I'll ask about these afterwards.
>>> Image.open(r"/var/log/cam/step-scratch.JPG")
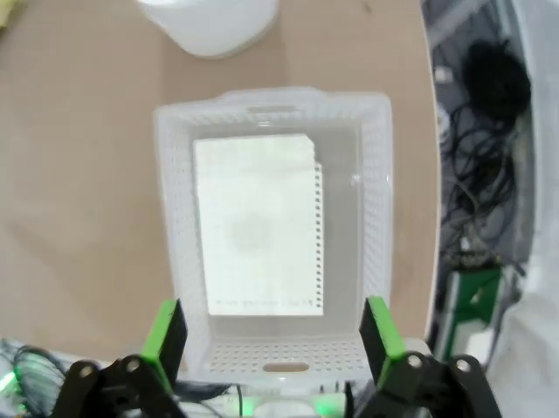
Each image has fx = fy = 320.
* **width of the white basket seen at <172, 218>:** 8 inches.
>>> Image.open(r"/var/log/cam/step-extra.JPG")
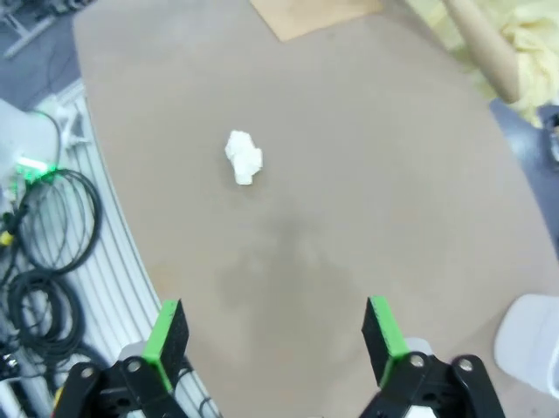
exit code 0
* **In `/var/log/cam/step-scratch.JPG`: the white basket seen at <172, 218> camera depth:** 11 inches.
